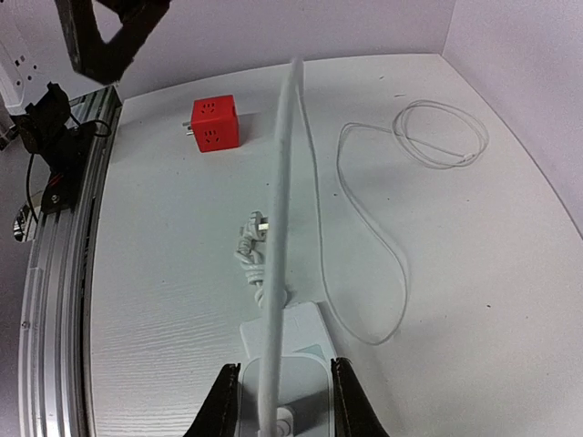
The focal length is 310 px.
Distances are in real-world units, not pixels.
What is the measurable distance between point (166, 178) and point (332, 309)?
0.293 meters

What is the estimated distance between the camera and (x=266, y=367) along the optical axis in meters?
0.083

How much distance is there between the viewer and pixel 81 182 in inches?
16.68

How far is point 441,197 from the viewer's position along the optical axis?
390 millimetres

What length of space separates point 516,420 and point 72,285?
557 millimetres

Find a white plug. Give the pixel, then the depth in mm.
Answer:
[281,393], 78 mm

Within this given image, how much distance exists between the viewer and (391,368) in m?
0.280

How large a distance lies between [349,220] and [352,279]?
0.076 m

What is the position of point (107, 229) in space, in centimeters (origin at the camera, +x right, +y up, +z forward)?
(-24.6, -1.5, 38.8)

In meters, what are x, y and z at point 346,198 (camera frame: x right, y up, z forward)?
(0.079, 0.027, 0.396)

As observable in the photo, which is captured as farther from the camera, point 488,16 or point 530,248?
point 488,16

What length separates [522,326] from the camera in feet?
0.934

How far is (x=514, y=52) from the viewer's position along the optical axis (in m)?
0.410

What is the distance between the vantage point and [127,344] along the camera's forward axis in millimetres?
304

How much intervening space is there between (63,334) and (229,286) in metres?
0.224

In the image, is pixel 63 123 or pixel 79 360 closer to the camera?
pixel 79 360

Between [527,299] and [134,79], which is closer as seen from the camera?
[527,299]

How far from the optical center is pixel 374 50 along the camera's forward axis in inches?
23.71
